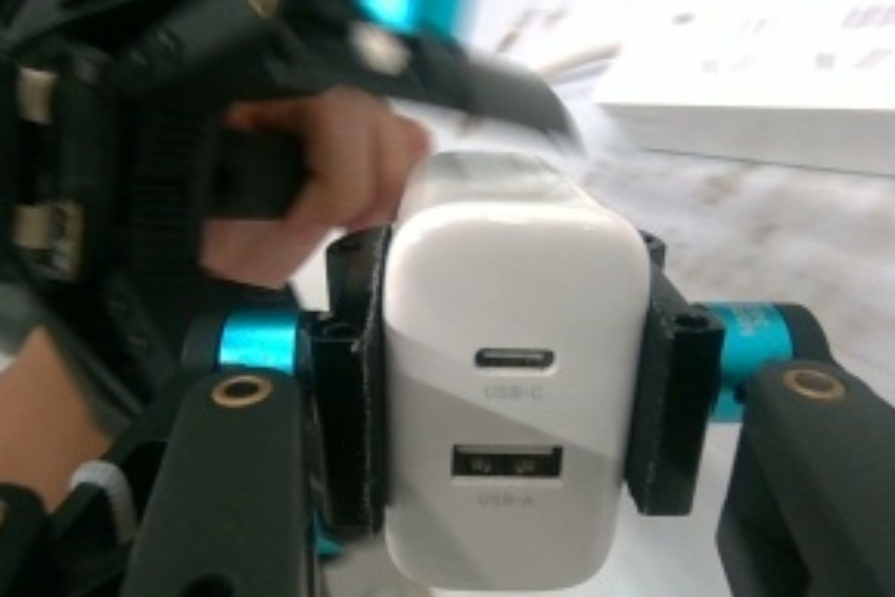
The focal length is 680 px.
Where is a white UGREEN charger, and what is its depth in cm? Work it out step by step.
Position in the image: (514, 306)
Edge pixels: (386, 371), (635, 371)
Size in pixels = 635 − 386 = 249 px
Physical size ≈ 3.2 cm
Distance = focal length × physical size ÷ size in pixels = 680 × 3.2 ÷ 249 = 8.7 cm
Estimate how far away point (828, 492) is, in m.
0.06
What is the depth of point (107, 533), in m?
0.07
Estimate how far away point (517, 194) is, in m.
0.09
